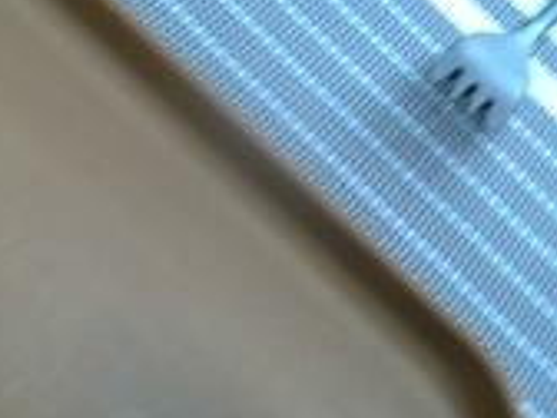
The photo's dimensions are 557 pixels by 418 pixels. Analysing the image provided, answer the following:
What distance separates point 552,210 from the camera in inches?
7.71

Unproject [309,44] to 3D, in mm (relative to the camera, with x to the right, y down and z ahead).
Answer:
(7, -41, 186)

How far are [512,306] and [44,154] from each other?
116 millimetres

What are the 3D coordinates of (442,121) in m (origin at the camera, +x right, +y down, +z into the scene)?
(0.041, -0.022, 0.193)

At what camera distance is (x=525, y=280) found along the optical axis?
0.605ft

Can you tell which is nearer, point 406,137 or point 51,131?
point 51,131

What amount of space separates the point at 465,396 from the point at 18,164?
10.7 centimetres

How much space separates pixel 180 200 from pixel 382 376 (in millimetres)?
58

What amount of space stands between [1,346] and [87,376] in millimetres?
17

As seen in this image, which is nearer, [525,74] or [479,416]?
[479,416]

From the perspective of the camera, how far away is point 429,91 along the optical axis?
19.5cm

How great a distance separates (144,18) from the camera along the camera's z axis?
6.75 inches

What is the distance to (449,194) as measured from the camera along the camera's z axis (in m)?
0.185

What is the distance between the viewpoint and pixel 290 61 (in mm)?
182

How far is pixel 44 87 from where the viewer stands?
0.500 feet

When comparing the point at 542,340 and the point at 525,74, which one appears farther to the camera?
the point at 525,74

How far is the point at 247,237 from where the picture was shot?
0.156 meters

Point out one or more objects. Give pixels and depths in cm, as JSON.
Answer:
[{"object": "fork", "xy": [512, 51], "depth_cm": 20.7}]
